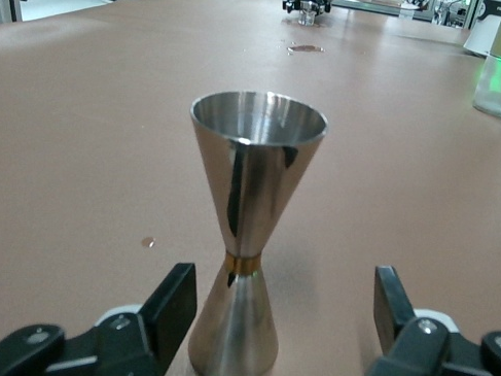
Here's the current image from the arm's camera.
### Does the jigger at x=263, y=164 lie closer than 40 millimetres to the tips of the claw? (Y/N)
N

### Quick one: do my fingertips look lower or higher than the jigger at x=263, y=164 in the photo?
lower

